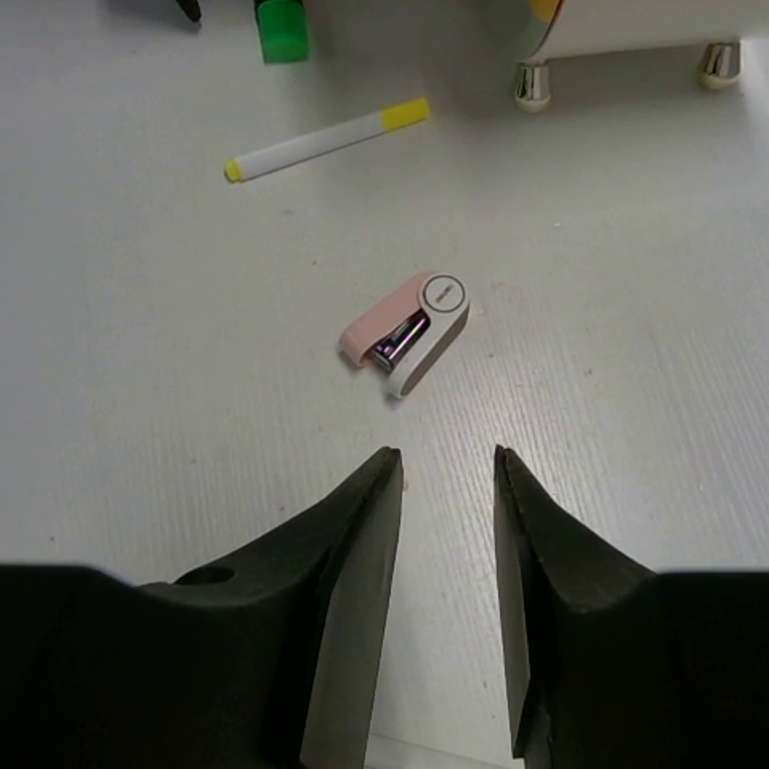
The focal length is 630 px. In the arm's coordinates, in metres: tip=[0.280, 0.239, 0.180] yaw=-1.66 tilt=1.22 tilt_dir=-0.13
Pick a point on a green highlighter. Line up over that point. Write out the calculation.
Green highlighter: at (285, 24)
Where the gripper would land: (420, 538)
Gap right in the image ≈ -0.092 m
Gap up in the image ≈ 0.295 m
Image right, in the arm's axes = (cos(yaw), sin(yaw)) = (cos(-1.66), sin(-1.66)) = (-0.089, -0.996)
Image up, in the arm's axes = (-sin(yaw), cos(yaw)) = (0.996, -0.089)
Move = gap right × image right + gap up × image up = -0.092 × (-0.089, -0.996) + 0.295 × (0.996, -0.089) = (0.302, 0.065) m
Target = tip + move = (0.280, 0.239) + (0.302, 0.065) = (0.582, 0.304) m
Length of the move = √(0.302² + 0.065²) = 0.309 m
Lined up to begin with (within 0.02 m)? 0.309 ≥ 0.02, so no
